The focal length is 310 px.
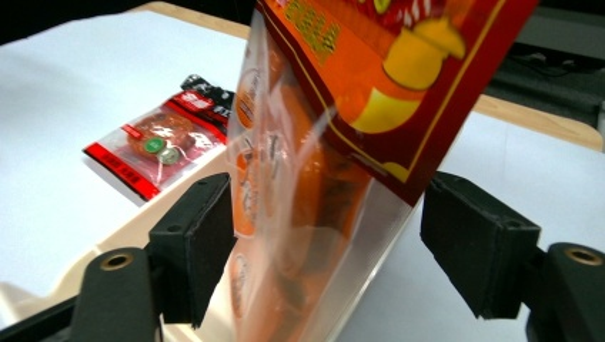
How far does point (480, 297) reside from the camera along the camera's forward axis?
7.2cm

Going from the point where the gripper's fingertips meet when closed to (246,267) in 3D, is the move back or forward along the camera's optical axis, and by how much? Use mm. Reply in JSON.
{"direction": "forward", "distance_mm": 46}

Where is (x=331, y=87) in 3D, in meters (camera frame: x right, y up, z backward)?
(0.008, 0.022, -0.083)

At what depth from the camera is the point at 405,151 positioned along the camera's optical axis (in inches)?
2.45

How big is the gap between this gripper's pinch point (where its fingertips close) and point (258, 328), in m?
0.076

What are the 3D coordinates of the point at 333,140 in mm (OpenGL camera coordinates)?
(8, 8, -79)

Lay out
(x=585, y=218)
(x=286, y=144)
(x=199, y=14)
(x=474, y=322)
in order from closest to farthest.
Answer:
(x=286, y=144), (x=474, y=322), (x=585, y=218), (x=199, y=14)

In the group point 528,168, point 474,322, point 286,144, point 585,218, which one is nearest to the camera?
point 286,144

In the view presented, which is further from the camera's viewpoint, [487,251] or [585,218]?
[585,218]

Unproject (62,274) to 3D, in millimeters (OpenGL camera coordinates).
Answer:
(-130, -56, -167)

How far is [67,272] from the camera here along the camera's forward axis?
0.168 m

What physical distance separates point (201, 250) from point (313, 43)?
0.070 metres

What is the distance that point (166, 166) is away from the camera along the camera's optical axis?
0.285 metres

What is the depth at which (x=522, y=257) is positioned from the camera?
0.067 meters

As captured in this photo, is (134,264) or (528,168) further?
(528,168)

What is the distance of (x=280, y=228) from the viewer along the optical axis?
0.094 m

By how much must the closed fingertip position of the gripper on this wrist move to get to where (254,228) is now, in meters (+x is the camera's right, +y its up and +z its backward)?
(-0.030, -0.019, -0.024)

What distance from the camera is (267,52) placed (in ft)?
0.432

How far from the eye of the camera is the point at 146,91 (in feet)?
1.269

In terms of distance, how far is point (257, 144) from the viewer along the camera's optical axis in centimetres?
14.2

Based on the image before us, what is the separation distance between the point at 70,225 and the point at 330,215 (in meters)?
0.257

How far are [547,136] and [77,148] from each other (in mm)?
486

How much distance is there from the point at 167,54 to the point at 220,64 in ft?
0.295

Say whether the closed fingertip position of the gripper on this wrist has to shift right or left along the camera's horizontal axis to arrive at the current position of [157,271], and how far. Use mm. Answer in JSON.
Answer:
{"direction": "left", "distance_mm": 39}

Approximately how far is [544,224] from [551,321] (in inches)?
9.62

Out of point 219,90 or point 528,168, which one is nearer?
point 528,168

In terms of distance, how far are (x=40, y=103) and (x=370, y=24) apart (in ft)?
1.480
